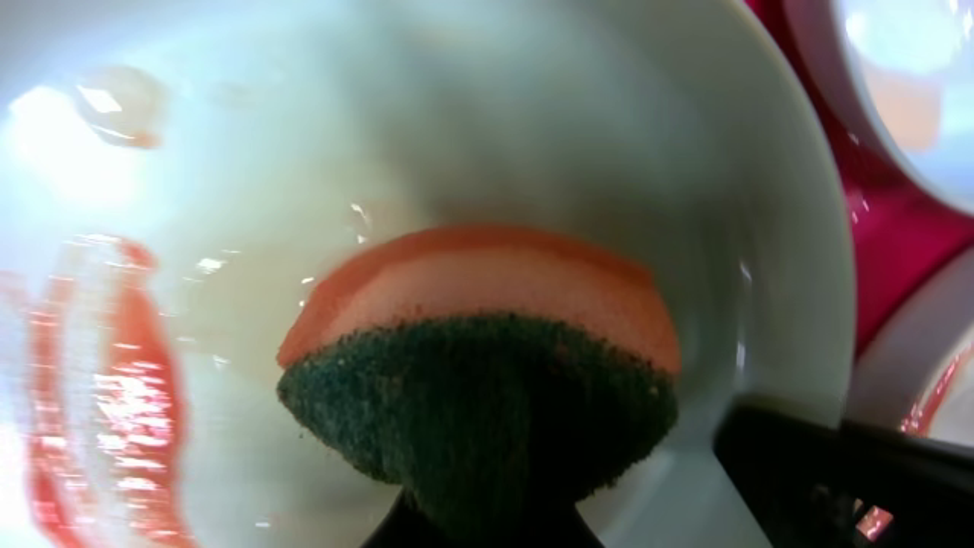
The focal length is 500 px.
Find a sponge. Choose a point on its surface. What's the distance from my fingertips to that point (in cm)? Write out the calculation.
Where the fingertips would meet: pixel (483, 450), depth: about 9.5 cm
Sponge: pixel (478, 358), depth: about 7.0 cm
Forward = object depth - fingertip depth = 7.0 - 9.5 = -2.5 cm
Right of the fingertips: about 0.0 cm
Down from the fingertips: about -2.2 cm
Total distance = sqrt(forward^2 + right^2 + down^2) = sqrt((-2.5)^2 + 0.0^2 + (-2.2)^2) = 3.3 cm
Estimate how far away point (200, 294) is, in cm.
8.2
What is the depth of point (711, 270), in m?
0.10
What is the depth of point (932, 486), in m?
0.09
